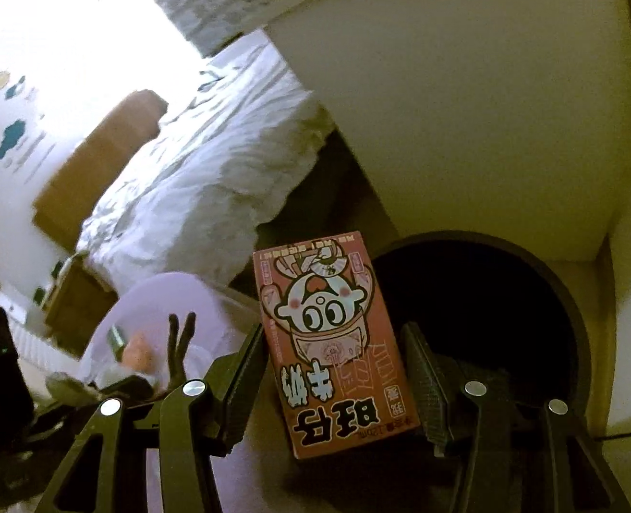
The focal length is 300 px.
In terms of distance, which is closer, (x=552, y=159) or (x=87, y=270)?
(x=552, y=159)

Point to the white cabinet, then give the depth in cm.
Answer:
(472, 107), 38.0 cm

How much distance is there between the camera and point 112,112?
189.9cm

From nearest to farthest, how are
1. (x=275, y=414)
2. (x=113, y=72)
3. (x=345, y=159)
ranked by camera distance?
(x=275, y=414) → (x=345, y=159) → (x=113, y=72)

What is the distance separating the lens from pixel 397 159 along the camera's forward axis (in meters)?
0.554

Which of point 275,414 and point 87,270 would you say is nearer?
point 275,414

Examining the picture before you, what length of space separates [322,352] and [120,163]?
104.94 inches

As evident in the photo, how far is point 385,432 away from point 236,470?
0.161 m

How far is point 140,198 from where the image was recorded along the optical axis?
4.272 ft

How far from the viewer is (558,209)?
460 mm

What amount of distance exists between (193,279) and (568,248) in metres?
0.798

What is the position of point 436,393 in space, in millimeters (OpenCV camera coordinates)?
(34, 40, 74)

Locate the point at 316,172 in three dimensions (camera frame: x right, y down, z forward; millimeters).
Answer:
(1, -267, 916)

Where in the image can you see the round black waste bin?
[498, 286]

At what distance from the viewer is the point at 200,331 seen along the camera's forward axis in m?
0.293

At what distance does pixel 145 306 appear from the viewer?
0.402 m

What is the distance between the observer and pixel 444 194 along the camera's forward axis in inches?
23.20

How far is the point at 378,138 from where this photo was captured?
52.5 cm

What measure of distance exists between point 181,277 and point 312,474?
0.305m
